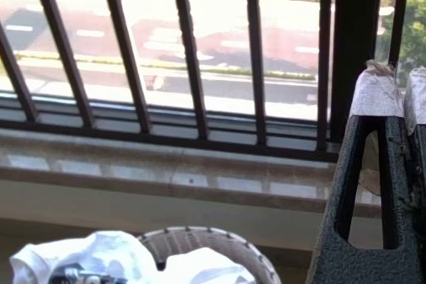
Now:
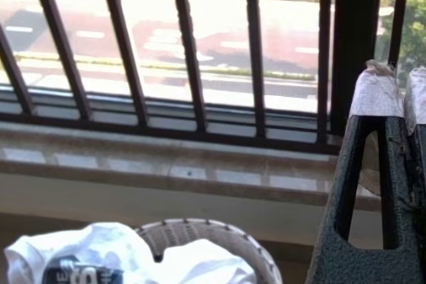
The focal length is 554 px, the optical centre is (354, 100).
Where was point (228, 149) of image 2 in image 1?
[229, 156]
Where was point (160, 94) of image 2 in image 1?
[162, 102]
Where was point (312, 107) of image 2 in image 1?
[312, 112]
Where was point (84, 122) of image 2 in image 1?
[87, 130]
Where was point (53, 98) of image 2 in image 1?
[56, 105]
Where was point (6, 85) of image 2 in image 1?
[9, 92]
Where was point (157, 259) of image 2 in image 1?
[160, 267]
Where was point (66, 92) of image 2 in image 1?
[69, 99]
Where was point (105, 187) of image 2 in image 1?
[108, 194]
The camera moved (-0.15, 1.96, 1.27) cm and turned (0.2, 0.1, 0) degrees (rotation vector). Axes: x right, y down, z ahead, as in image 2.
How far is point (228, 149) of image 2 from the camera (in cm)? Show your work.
In image 1: (229, 156)
Lens distortion: small
With the camera's turn undone = (229, 156) rotated by (-0.2, -0.1, 0) degrees = (228, 158)
Parallax in y = 158 - 149 = 9 px, too small to triangulate
Depth by eye: about 117.6 cm
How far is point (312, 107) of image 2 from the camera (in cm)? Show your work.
In image 1: (312, 112)
Lens distortion: small
With the camera's turn undone = (312, 112) rotated by (-0.2, -0.1, 0) degrees = (311, 114)
Parallax in y = 114 - 107 = 7 px, too small to triangulate
Depth by eye: about 116.5 cm
